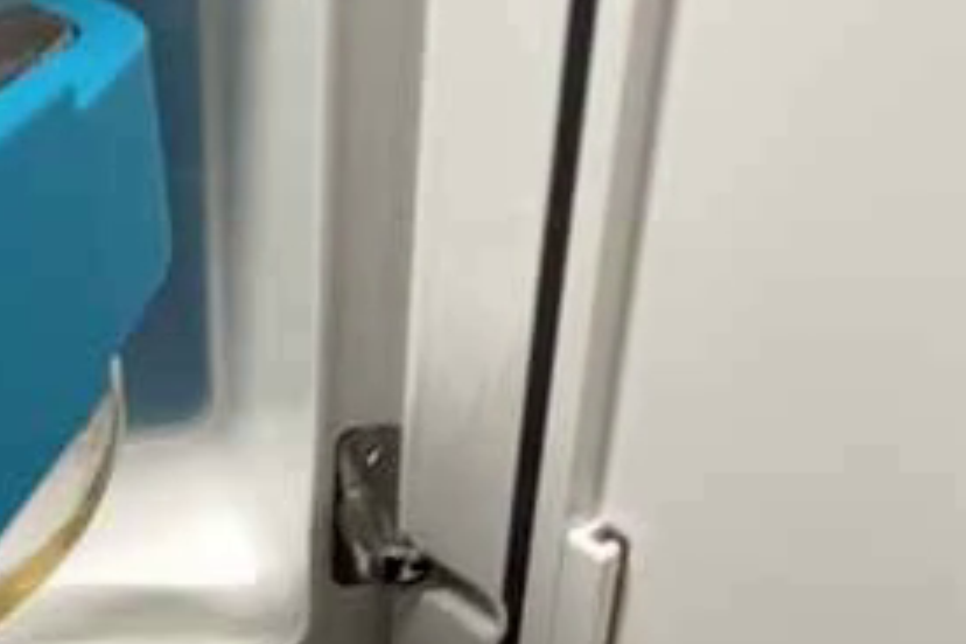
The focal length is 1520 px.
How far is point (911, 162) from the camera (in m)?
0.17
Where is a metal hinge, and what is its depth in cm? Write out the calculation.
Pixel: (376, 551)
Opposite edges: (381, 425), (381, 582)
Apparent size = 582 - 425 = 157 px
Real size ~ 2.7 cm
Depth = focal length * real size / apparent size = 1520 * 2.7 / 157 = 26.1 cm
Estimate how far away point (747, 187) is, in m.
0.19
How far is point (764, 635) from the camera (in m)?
0.21
